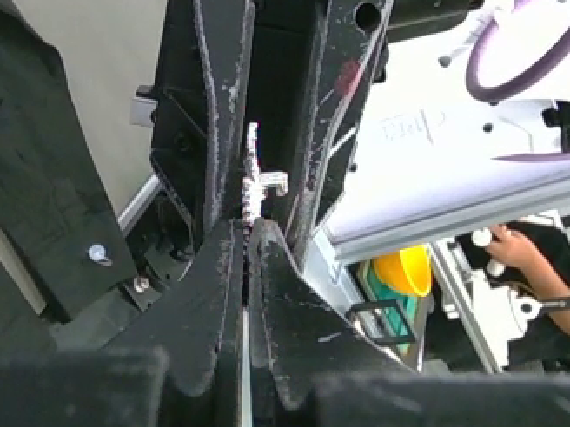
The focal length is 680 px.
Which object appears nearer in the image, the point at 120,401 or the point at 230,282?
the point at 120,401

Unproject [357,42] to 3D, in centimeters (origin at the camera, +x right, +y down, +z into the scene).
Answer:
(2.0, -4.8, 18.9)

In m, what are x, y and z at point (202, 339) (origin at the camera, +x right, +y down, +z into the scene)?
(-0.010, 0.015, 0.084)

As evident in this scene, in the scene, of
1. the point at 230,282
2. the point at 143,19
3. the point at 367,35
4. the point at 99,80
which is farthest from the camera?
the point at 143,19

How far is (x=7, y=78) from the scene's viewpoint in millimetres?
483

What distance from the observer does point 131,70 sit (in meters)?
0.643

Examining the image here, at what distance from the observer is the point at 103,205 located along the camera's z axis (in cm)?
51.8

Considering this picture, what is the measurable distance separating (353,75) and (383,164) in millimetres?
717

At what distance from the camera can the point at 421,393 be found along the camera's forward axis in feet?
0.111

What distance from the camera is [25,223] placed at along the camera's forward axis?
45.8cm

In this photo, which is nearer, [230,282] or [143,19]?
[230,282]

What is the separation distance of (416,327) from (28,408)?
1085 millimetres

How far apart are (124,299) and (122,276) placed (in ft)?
0.132

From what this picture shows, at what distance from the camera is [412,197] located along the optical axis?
91.2 centimetres

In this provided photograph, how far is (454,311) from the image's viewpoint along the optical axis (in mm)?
1506

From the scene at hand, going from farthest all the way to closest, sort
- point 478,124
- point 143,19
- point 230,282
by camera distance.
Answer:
point 143,19, point 478,124, point 230,282

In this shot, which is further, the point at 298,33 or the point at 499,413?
the point at 298,33

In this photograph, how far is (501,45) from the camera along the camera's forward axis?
1.308 ft

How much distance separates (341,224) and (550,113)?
49.6 cm

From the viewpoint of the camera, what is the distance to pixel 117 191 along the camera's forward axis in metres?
0.578

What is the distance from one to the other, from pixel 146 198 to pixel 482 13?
0.333m

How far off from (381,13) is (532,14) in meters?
0.247

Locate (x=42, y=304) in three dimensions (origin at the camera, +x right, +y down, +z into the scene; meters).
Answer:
(-0.168, 0.063, 0.468)
